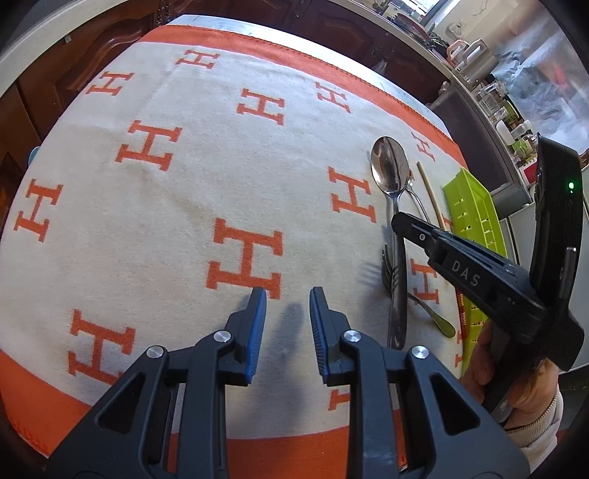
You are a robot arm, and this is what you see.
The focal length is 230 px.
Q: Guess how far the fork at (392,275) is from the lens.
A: 17.2 cm
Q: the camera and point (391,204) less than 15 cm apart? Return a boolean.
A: false
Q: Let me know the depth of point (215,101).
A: 17.7 cm
